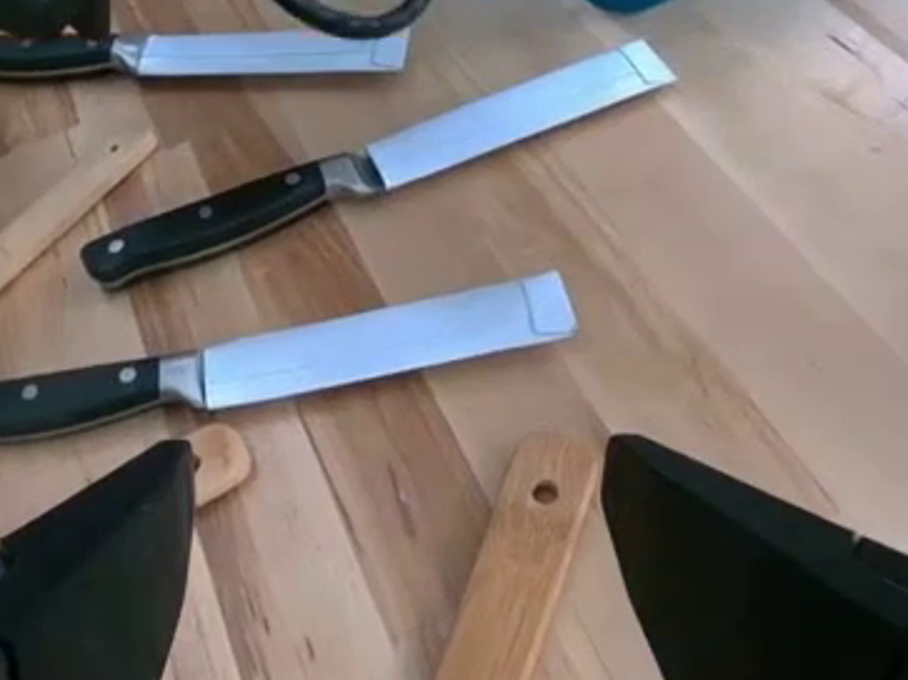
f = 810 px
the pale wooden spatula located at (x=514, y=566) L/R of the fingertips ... Right.
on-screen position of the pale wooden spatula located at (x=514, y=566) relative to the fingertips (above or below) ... Below.
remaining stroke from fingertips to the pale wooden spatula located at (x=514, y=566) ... 9.4cm.
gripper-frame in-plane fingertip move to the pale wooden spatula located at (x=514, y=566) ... Right 3.9cm, down 8.8cm.
